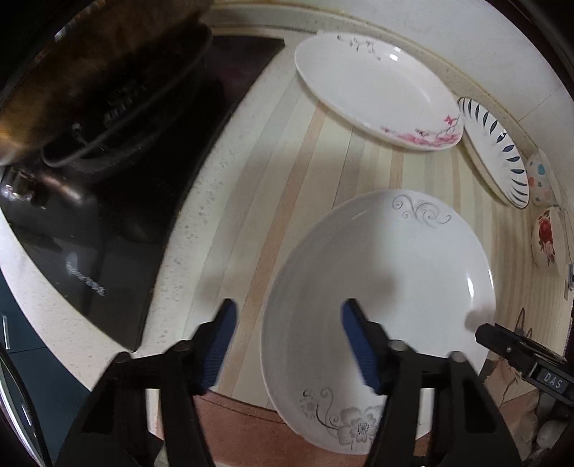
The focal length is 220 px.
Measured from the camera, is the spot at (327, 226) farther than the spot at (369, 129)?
no

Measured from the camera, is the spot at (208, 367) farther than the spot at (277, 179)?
no

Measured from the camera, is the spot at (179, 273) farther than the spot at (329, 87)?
no

